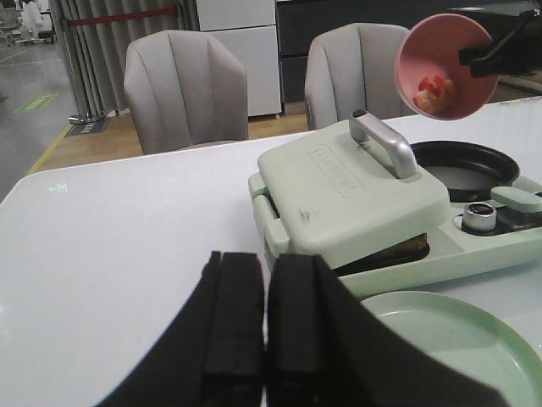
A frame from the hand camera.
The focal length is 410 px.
Q: distance from camera to the point at [186, 124]? Give it in cm.
A: about 176.1cm
Q: Report the depth value at the point at [155, 59]. Give it in cm.
A: about 164.2cm
Q: What's the distance from my viewpoint to the point at [472, 333]? Give it in cm.
A: about 40.5cm
Q: Please report the distance between the lens and the point at [126, 381]. Give it in cm.
A: about 6.2cm
